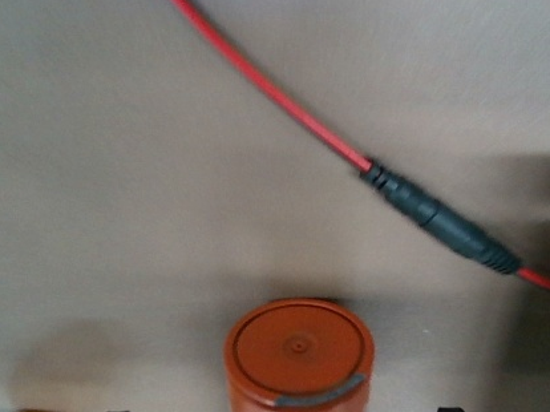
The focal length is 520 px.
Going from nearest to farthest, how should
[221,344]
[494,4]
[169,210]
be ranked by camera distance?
1. [494,4]
2. [169,210]
3. [221,344]

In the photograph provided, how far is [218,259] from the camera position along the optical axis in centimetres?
16.6

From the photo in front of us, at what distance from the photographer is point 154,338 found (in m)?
0.181

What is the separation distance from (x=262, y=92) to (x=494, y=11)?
0.064 m

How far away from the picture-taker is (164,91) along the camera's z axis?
14.2 cm

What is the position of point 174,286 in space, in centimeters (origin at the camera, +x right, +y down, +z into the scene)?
(-3.2, 2.6, 17.1)

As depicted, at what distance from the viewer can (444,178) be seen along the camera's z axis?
0.496ft

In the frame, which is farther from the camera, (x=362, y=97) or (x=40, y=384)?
(x=40, y=384)

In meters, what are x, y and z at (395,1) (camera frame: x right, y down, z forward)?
(0.031, -0.052, 0.130)

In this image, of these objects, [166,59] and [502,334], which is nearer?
[166,59]

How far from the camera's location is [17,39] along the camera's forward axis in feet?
0.449

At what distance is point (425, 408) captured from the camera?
19.5 centimetres

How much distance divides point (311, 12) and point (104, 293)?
0.358ft

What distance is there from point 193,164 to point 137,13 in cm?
4.2

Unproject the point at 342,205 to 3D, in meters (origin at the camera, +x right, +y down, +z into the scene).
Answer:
(0.021, 0.000, 0.156)

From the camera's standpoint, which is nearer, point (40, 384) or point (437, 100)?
point (437, 100)

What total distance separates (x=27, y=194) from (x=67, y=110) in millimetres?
30

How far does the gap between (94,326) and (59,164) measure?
59 millimetres

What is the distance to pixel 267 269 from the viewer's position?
0.167 meters

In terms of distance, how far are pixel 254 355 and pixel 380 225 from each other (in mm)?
55

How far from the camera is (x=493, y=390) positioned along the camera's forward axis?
189mm

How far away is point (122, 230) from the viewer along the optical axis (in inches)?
6.36

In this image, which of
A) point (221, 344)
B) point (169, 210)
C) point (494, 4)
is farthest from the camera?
point (221, 344)
